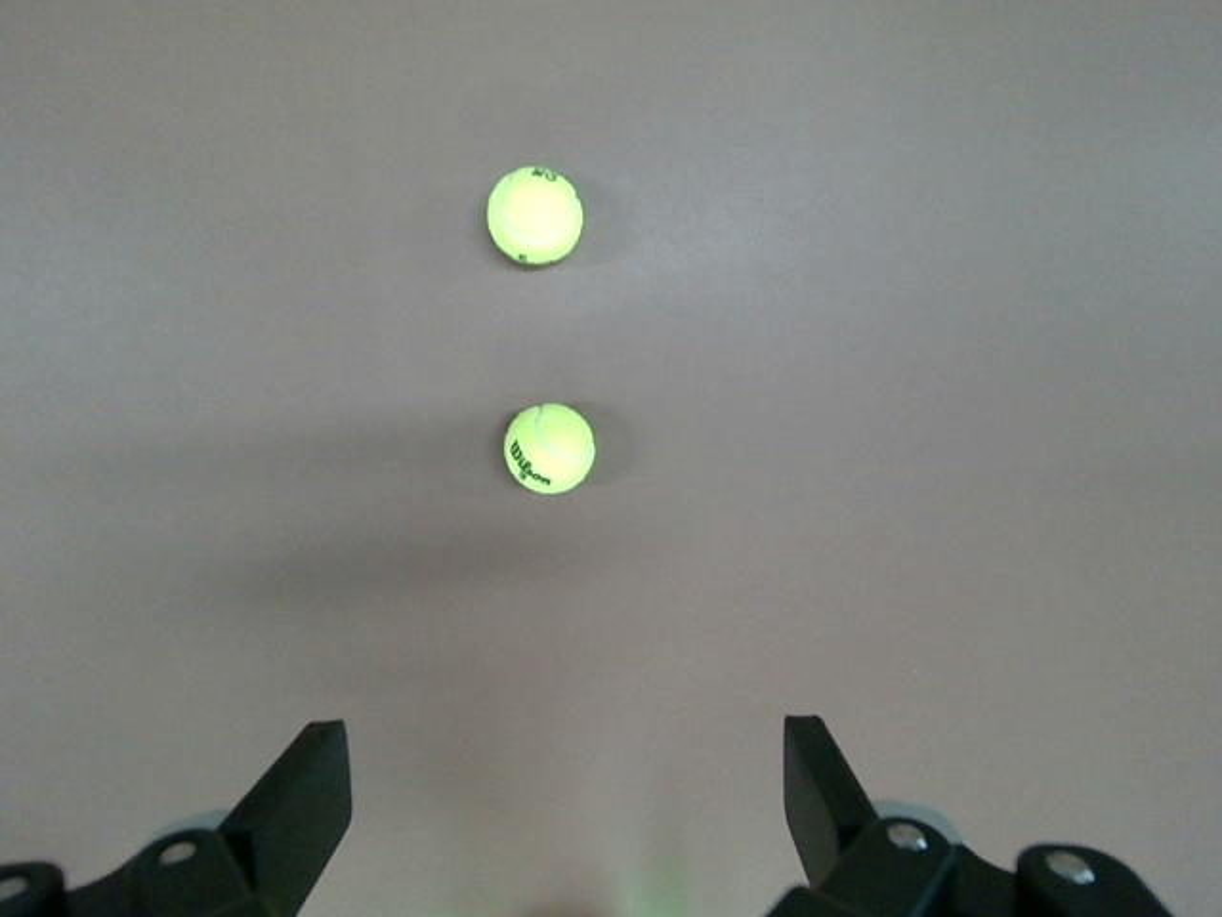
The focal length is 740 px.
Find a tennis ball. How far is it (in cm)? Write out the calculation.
Position in the image: (548, 440)
Opposite edges: (505, 448), (594, 448)
Size in the image = 594 − 505 = 89 px
Actual size ≈ 6.6 cm
Distance from the camera = focal length × actual size / size in the image = 740 × 6.6 / 89 = 54.9 cm
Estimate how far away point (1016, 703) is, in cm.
66.2
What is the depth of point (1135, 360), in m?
0.605
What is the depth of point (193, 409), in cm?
57.2
